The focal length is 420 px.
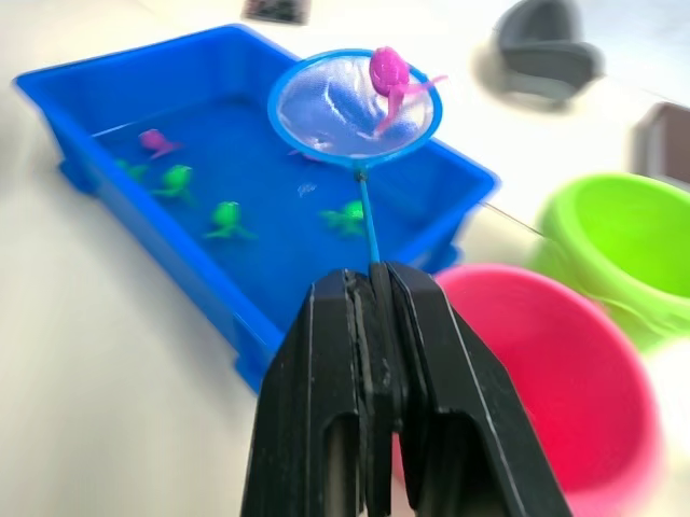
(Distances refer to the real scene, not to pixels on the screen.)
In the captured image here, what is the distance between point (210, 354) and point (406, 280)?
0.680 ft

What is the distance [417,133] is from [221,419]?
180 mm

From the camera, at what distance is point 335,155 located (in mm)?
173

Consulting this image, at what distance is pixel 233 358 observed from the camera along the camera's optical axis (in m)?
0.254

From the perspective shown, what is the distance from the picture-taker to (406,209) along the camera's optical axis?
1.104ft

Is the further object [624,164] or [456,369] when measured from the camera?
[624,164]

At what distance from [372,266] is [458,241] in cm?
25.4

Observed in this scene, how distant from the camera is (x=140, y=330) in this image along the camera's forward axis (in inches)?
10.24

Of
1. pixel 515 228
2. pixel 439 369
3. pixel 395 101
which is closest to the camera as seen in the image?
pixel 439 369

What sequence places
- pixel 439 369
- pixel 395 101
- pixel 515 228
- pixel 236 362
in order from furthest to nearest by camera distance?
pixel 515 228 > pixel 236 362 > pixel 395 101 > pixel 439 369

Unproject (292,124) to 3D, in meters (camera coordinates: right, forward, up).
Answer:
(-0.023, 0.184, 0.057)

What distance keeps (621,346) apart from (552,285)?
0.037 metres

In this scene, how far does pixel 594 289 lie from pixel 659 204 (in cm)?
8.6

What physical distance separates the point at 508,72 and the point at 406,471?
23.13 inches

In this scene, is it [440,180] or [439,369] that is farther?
[440,180]

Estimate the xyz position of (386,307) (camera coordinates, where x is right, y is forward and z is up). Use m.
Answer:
(0.007, 0.073, -0.009)

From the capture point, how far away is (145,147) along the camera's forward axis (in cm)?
35.6

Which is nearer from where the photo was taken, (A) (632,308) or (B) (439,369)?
(B) (439,369)

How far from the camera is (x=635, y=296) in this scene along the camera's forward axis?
20.9 centimetres

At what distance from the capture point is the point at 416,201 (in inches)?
13.09

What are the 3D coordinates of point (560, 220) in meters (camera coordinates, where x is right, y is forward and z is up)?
(0.121, 0.236, 0.020)

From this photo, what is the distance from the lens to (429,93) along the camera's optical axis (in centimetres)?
18.3

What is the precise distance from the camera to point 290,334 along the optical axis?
66mm
